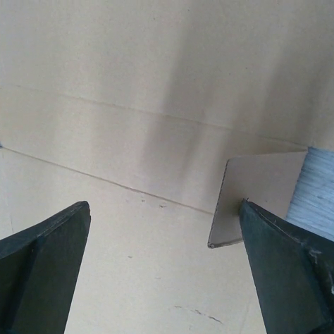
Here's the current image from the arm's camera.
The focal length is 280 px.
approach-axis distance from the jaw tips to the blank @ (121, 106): 80 millimetres
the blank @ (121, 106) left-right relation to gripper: Left
